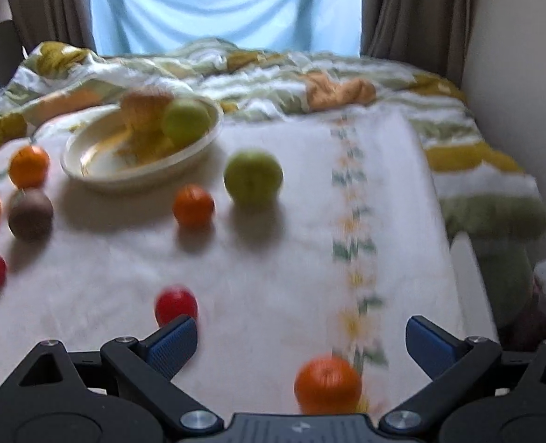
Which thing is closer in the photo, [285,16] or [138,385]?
[138,385]

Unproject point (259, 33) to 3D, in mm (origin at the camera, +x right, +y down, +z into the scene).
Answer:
(-76, -872, 1443)

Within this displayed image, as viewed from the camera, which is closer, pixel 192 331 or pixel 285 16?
pixel 192 331

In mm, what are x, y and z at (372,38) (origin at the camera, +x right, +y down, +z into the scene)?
(408, -786, 1294)

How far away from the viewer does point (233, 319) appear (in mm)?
231

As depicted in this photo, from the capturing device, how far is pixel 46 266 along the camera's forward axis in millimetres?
269

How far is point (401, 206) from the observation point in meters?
0.30

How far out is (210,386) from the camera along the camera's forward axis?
194 mm

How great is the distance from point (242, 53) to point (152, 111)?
950mm

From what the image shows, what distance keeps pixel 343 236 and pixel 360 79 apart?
0.82 metres

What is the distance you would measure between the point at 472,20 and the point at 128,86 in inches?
49.18

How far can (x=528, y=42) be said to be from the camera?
675 millimetres

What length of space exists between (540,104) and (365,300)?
33.11 inches

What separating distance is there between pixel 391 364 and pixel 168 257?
18.7 cm

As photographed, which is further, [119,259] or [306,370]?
[119,259]

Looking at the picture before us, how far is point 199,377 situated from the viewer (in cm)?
19.8

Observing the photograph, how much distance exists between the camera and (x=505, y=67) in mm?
828

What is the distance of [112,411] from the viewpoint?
5.4cm

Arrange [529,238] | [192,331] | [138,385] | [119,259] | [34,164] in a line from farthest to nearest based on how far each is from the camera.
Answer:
[529,238]
[34,164]
[119,259]
[192,331]
[138,385]

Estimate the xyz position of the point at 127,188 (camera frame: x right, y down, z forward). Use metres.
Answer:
(-0.145, -0.034, 0.325)

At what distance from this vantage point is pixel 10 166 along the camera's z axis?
337mm

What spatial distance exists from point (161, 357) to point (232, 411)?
0.11 meters

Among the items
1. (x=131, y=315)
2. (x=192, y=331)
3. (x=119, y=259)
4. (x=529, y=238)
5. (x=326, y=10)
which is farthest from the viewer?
(x=326, y=10)
